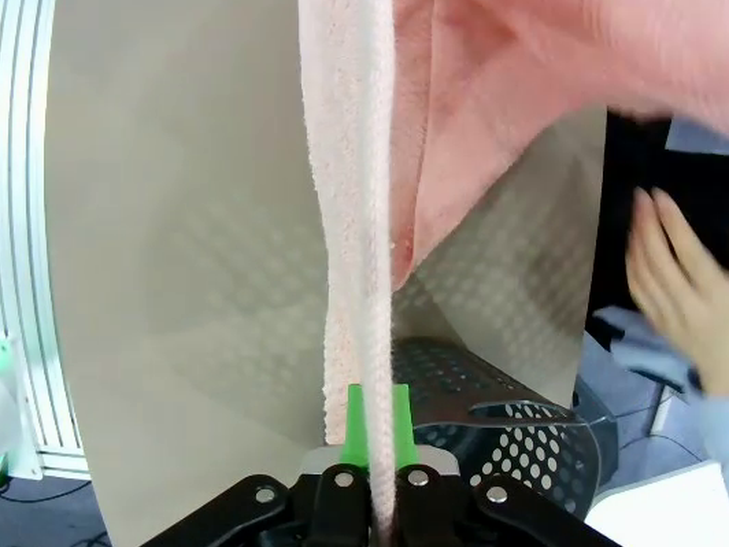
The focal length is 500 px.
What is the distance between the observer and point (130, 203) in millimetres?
437

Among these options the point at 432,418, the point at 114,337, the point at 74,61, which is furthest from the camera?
the point at 114,337

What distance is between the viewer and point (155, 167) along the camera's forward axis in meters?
0.434

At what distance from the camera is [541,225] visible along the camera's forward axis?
1.678 ft

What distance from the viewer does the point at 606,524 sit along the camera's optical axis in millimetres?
663

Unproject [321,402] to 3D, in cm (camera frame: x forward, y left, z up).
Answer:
(51.4, 4.6, -13.7)

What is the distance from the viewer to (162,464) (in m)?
0.502

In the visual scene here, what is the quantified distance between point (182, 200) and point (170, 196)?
0.042 feet

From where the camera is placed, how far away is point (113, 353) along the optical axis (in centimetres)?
46.6

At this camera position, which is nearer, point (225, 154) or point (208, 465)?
point (225, 154)

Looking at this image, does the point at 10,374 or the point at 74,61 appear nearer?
the point at 74,61

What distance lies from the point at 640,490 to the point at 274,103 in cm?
76.7

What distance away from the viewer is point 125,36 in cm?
39.9

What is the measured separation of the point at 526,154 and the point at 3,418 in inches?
30.24

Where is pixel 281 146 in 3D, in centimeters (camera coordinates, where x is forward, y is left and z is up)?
(44.9, 7.7, 11.9)

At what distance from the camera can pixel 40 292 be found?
570 millimetres

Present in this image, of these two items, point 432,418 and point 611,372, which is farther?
point 611,372

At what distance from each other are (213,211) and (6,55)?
1.346ft

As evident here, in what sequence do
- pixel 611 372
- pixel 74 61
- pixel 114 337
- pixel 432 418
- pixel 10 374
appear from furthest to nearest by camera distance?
pixel 611 372, pixel 10 374, pixel 114 337, pixel 74 61, pixel 432 418

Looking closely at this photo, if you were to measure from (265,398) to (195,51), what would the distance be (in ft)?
1.165

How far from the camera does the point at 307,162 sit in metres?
0.457

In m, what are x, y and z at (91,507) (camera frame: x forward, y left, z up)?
(1.443, 0.977, -0.834)

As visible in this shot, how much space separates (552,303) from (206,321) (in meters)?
0.377
